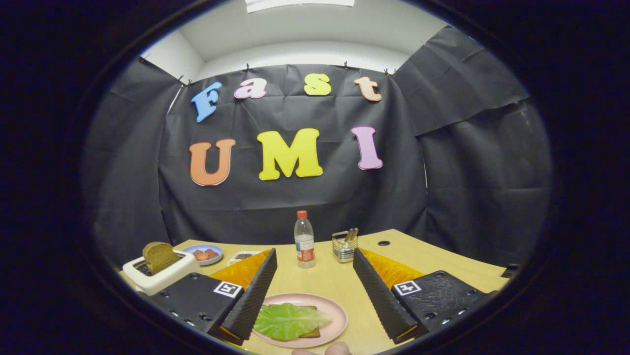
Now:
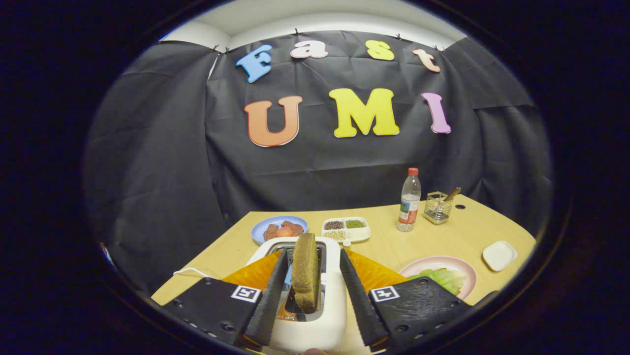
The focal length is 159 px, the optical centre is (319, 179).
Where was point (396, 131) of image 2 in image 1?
[319, 172]
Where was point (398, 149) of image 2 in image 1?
[321, 190]
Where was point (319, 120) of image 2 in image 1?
[247, 163]
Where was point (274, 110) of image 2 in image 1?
[212, 151]
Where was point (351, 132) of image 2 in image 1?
[274, 175]
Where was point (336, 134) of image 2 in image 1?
[261, 177]
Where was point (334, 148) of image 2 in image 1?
[259, 189]
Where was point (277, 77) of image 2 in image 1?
[219, 118]
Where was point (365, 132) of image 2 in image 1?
[288, 174]
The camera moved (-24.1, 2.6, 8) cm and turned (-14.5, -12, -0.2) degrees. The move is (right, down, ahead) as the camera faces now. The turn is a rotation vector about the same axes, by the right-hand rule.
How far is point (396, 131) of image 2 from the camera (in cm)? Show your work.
Same point in image 1: (319, 172)
Lens distortion: too large to triangulate
Depth: about 76.3 cm
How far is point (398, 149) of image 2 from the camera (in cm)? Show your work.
Same point in image 1: (321, 190)
Lens distortion: too large to triangulate
Depth: about 78.0 cm
